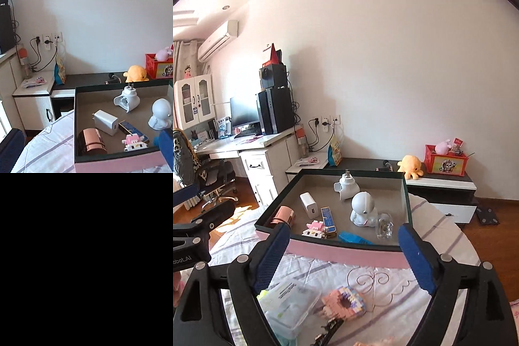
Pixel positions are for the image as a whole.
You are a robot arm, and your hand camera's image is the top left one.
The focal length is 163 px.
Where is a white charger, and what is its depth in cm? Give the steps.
Position in the image: (106, 122)
Opposite edges: (93, 116), (117, 128)
Size in the image = sqrt((117 - 93)^2 + (128 - 116)^2) = 27 px
True size: about 5.9 cm
Distance from the camera = focal length * true size / size in the image = 163 * 5.9 / 27 = 35.6 cm
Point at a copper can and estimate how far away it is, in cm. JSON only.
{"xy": [91, 142], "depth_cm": 26.6}
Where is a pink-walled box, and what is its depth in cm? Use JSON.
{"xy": [120, 166], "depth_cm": 24.0}
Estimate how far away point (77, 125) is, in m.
0.346
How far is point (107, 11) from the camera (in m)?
1.256
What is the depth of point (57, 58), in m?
1.301
